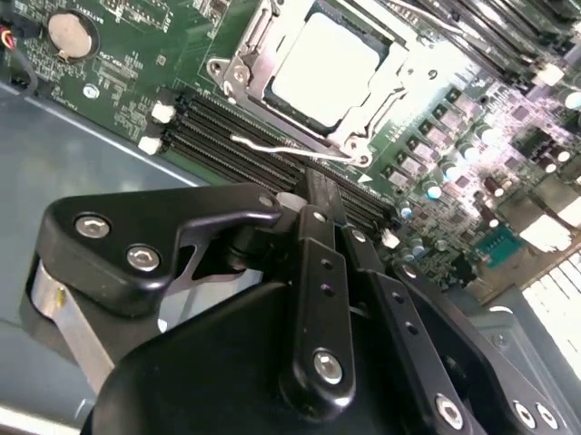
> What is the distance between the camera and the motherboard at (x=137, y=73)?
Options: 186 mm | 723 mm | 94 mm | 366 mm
186 mm
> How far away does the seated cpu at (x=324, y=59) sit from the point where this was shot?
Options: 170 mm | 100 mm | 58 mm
170 mm
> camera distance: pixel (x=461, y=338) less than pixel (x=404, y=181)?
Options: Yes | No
Yes
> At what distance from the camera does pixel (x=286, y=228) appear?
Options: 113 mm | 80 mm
113 mm
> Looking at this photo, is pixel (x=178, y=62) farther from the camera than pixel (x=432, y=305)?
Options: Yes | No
Yes
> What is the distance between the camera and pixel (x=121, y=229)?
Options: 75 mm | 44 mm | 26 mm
75 mm
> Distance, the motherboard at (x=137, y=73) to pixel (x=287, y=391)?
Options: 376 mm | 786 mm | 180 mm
180 mm
